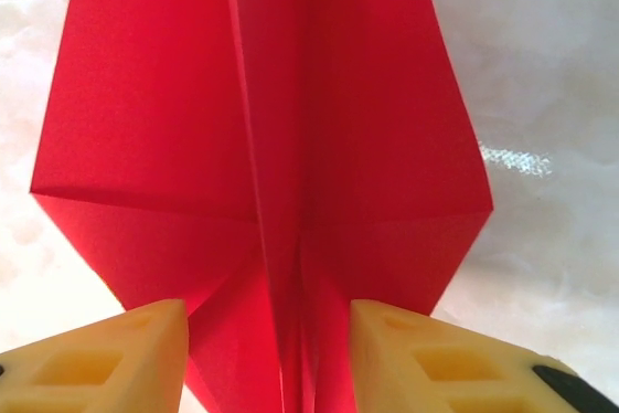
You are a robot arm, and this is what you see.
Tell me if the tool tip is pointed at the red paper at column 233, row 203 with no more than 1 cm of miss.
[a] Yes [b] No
b
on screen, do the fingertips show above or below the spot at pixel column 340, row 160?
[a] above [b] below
b
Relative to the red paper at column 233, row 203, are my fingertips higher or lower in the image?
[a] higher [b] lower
b
